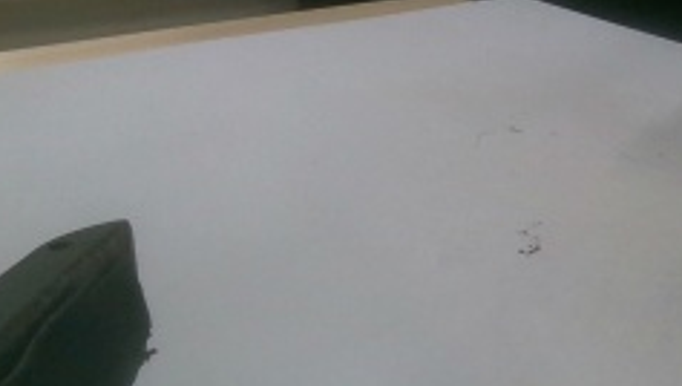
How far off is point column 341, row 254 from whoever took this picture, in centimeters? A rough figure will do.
26
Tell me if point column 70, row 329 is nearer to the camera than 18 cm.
Yes.
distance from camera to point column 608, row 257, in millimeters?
274
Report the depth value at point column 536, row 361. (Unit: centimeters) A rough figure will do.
22
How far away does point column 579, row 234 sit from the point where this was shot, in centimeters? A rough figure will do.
29
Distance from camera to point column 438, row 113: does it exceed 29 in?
No.
